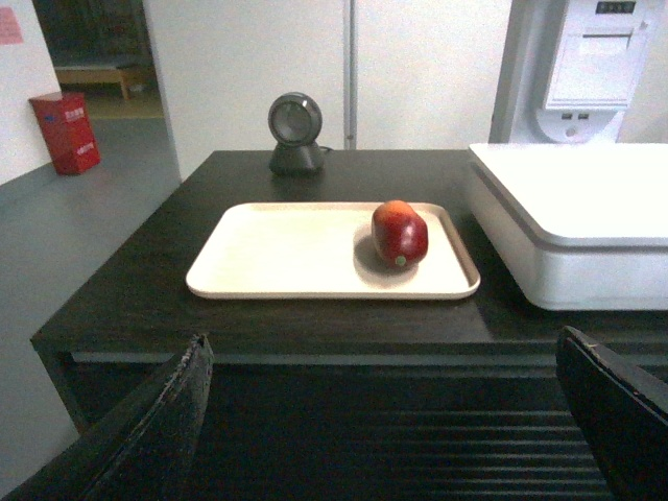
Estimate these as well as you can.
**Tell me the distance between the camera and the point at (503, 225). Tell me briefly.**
Estimated at 439 mm.

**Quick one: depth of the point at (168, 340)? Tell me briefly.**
373 mm.

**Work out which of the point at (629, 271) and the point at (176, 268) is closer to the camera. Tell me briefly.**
The point at (629, 271), I think.

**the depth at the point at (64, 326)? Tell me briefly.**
About 387 mm.

